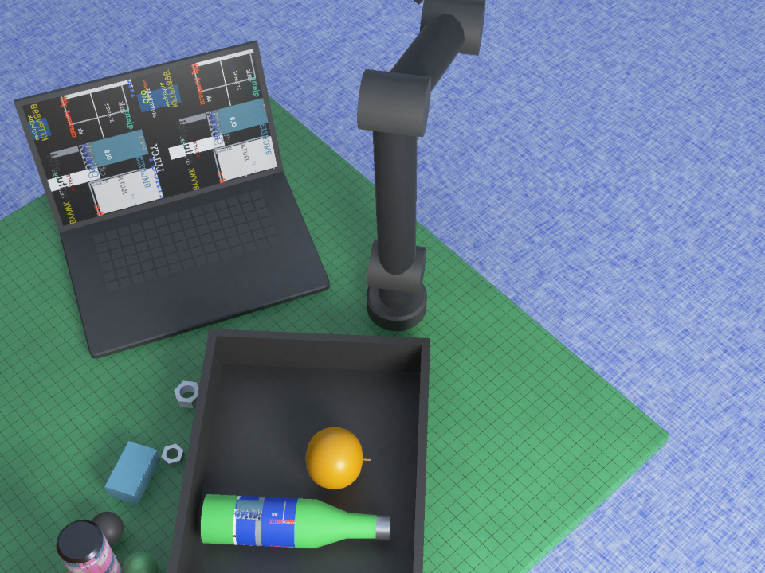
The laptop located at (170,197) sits 1.69 m from the camera.
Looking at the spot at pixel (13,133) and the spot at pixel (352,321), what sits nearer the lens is the spot at pixel (352,321).
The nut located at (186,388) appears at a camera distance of 1.50 m.
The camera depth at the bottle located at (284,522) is 1.33 m.
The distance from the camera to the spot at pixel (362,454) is 1.40 m.
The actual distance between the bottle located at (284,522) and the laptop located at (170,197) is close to 0.59 m.
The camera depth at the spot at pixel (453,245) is 2.48 m.
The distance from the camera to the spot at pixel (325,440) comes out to 1.38 m.
